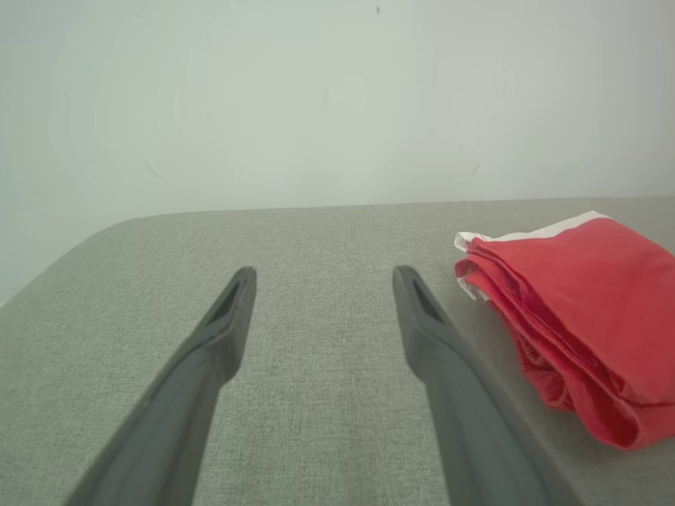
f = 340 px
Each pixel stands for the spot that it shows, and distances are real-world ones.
The distance from the spot at pixel (380, 488) to the spot at pixel (243, 85) is 58.5 centimeters.
In the depth comparison of the spot at pixel (536, 216) and the spot at pixel (71, 481), the closer one is the spot at pixel (71, 481).
The estimated depth of the spot at pixel (243, 85) from the camera is 55.9 centimeters.
Between the spot at pixel (380, 488) and the spot at pixel (188, 199), the one that lies farther from the camera is the spot at pixel (188, 199).
The camera sees the spot at pixel (235, 96) at a depth of 56.6 centimeters.
